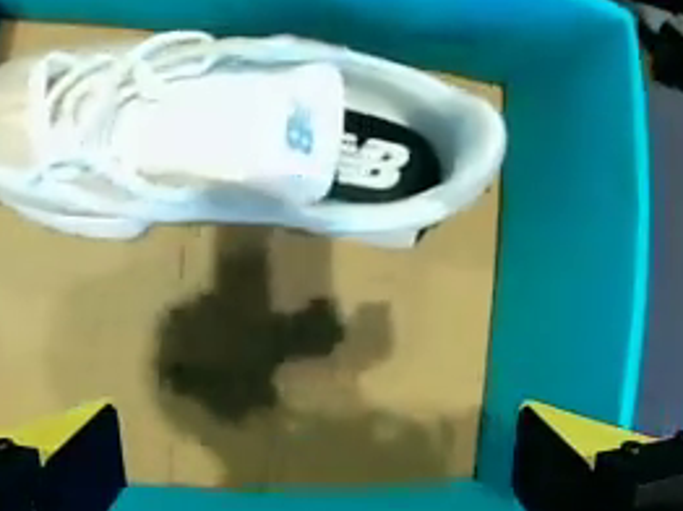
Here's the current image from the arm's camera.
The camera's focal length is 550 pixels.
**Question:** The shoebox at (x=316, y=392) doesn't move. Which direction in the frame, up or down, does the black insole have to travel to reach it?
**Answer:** Down.

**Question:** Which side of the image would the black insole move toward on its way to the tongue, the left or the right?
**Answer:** Left.

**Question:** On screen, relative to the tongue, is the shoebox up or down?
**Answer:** Down.

